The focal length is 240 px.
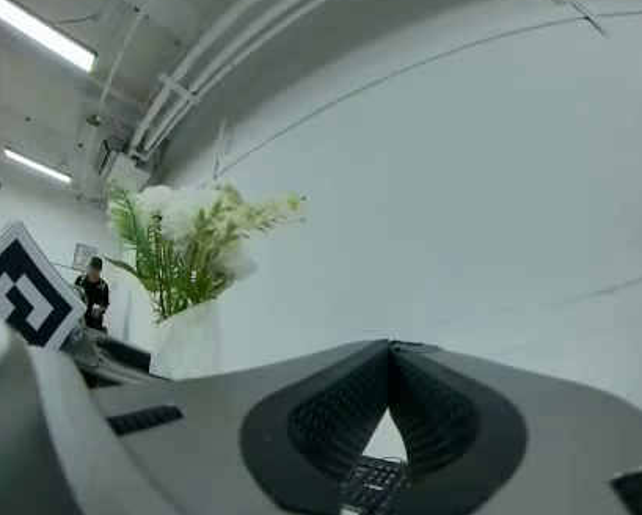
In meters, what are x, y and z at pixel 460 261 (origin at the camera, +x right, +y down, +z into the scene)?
(0.458, 0.024, 0.698)

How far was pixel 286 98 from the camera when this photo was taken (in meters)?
1.672

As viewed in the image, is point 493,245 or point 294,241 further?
point 294,241

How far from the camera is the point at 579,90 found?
42.2 cm

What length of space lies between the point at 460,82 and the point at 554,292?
0.991 m

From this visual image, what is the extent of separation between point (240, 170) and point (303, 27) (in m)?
1.740

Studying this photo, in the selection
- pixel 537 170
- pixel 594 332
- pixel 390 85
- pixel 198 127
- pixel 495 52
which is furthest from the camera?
pixel 198 127

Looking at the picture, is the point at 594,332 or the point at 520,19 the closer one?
the point at 594,332

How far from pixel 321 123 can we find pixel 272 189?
1.634ft

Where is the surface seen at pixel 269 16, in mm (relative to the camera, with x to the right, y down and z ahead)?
(-495, -1648, 1226)

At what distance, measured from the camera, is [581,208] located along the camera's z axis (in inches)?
17.44

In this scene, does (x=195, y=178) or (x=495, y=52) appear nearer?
(x=495, y=52)

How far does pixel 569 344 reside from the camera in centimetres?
43.7

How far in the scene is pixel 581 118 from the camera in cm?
43.1

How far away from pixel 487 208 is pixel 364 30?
1.719 m

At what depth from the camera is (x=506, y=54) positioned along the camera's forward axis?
0.637m

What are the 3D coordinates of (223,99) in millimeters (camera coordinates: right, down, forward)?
(-1305, -1861, 2586)

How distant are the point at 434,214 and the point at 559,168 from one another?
491 millimetres

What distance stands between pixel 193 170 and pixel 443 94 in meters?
2.618

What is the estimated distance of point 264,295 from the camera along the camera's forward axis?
1302 mm

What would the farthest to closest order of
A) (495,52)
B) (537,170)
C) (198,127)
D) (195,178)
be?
(198,127) → (195,178) → (495,52) → (537,170)

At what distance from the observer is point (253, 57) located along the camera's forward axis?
7.811 feet

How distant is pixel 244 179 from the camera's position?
5.628 ft
